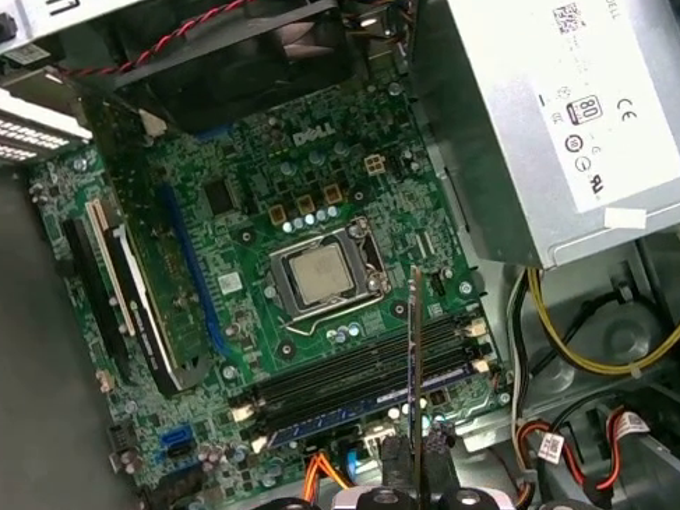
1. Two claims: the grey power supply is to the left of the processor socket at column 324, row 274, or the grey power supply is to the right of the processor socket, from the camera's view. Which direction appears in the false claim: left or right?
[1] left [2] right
1
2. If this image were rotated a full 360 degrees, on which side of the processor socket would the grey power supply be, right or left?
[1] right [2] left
1
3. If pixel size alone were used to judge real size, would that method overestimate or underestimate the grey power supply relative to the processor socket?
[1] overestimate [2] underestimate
1
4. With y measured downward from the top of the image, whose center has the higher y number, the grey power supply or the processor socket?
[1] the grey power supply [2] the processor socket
2
